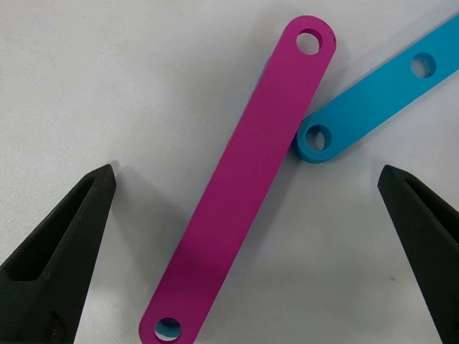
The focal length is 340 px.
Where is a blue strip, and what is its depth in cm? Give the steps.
Location: (408, 80)
Endpoints: (403, 50), (430, 88)
Apparent span = √((430 − 403)² + (88 − 50)²) = 47 px
True span ≈ 1.8 cm
Distance = focal length × true span ÷ apparent span = 340 × 1.8 ÷ 47 = 13.0 cm
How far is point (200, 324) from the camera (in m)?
0.119
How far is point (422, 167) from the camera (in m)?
0.140
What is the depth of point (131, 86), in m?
0.132
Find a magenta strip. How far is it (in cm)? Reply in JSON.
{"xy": [244, 184], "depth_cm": 11.9}
